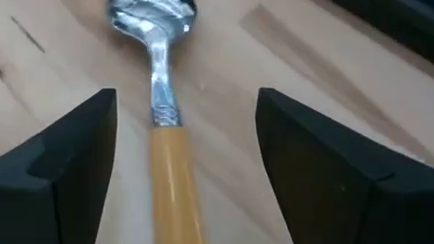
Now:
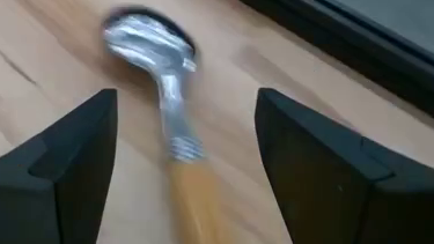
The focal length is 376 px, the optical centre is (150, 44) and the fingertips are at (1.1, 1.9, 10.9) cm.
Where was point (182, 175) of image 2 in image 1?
[162, 140]
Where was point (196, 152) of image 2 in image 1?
[179, 120]
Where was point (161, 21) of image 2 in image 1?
out of view
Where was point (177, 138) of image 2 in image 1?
[164, 105]
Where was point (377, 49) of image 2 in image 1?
[405, 8]
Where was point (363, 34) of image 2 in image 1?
out of view
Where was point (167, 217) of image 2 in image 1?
[147, 179]
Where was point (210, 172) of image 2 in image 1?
[188, 136]
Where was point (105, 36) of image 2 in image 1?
[112, 3]
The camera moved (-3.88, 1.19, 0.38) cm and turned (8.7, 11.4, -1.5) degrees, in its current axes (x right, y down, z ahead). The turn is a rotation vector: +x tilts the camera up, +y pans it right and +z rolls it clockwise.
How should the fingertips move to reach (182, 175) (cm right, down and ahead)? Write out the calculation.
Match in image 1: (162, 140)
Lens distortion: small
With the camera's turn undone = (162, 140) rotated by (-8.7, -11.4, 1.5) degrees = (82, 205)
Parallax in x = 82 - 182 = -100 px
Pixels from centre = 82 - 150 = -68 px
Depth = (focal length · move right - pixels from centre · move ahead) / parallax = (376 · (-3.88) - (-68) · 0.38) / (-100) = (-1458.88 - (-25.84)) / (-100) = -1433.04 / (-100) = 14.3 cm
Right of the camera = (x - centre x) · depth / focal length = (182 - 150) · 14.3 / 376 = 1.2 cm
Down from the camera = (y - centre y) · depth / focal length = (175 - 44) · 14.3 / 376 = 5.0 cm
Offset = (right, down, depth) - fingertips = (1.2, 5.0, 14.3) - (1.1, 1.9, 10.9) = (0.1, 3.1, 3.4) cm
If I closed now, would that point be between the fingertips? no
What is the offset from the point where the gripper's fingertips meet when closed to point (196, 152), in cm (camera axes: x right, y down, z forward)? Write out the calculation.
Match in image 1: (179, 120)
Lens distortion: small
With the camera's turn undone = (179, 120) rotated by (-8.7, -11.4, 1.5) degrees = (100, 182)
Parallax in x = 100 - 196 = -96 px
Pixels from centre = 100 - 150 = -50 px
Depth = (focal length · move right - pixels from centre · move ahead) / parallax = (376 · (-3.88) - (-50) · 0.38) / (-96) = (-1458.88 - (-19)) / (-96) = -1439.88 / (-96) = 15.0 cm
Right of the camera = (x - centre x) · depth / focal length = (196 - 150) · 15.0 / 376 = 1.8 cm
Down from the camera = (y - centre y) · depth / focal length = (152 - 44) · 15.0 / 376 = 4.3 cm
Offset = (right, down, depth) - fingertips = (1.8, 4.3, 15.0) - (1.1, 1.9, 10.9) = (0.7, 2.4, 4.1) cm
If I closed now, would that point be between the fingertips? no
